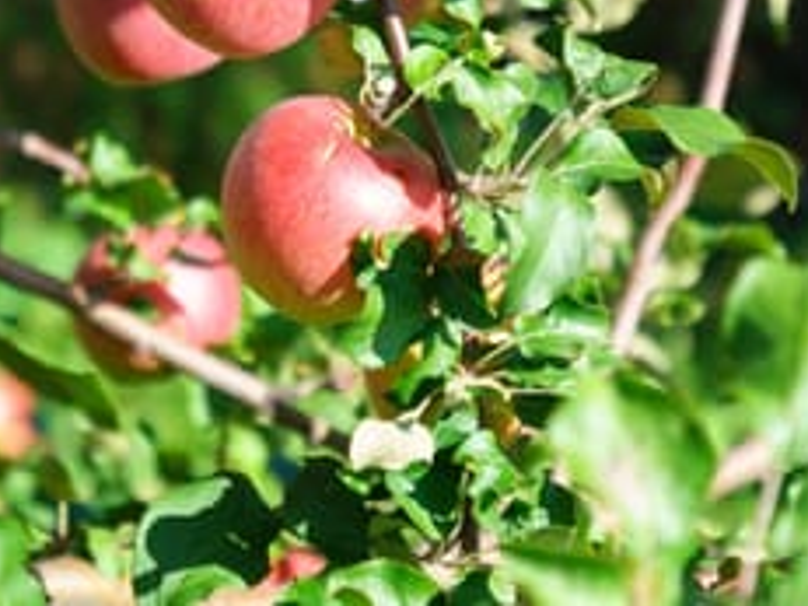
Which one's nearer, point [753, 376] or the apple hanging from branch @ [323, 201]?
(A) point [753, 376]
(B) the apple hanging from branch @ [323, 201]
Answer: A
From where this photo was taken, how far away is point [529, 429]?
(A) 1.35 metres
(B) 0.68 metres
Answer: A
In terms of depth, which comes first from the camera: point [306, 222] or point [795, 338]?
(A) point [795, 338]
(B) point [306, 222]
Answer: A
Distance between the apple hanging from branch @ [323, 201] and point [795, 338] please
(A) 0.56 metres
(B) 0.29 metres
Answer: B
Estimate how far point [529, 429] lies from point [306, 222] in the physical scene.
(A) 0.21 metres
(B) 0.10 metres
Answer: B
